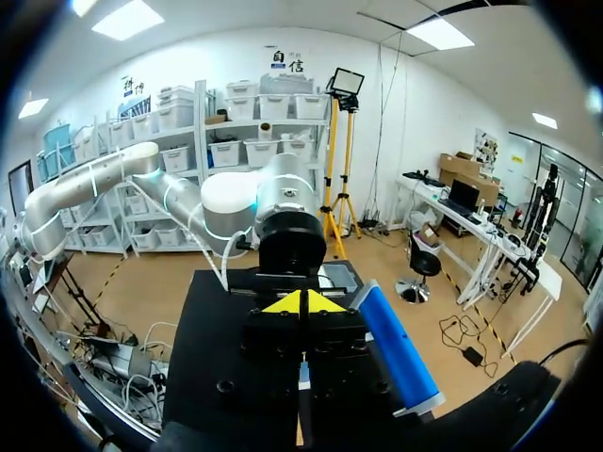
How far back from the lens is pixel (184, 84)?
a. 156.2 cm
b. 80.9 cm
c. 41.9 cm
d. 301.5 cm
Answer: a
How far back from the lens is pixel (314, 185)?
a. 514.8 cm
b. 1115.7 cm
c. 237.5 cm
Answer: c
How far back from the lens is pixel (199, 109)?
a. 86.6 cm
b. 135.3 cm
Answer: b
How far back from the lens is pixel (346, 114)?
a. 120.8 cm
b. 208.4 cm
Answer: b
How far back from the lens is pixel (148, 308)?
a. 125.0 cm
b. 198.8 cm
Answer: a
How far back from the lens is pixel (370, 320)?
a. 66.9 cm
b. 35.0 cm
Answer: b
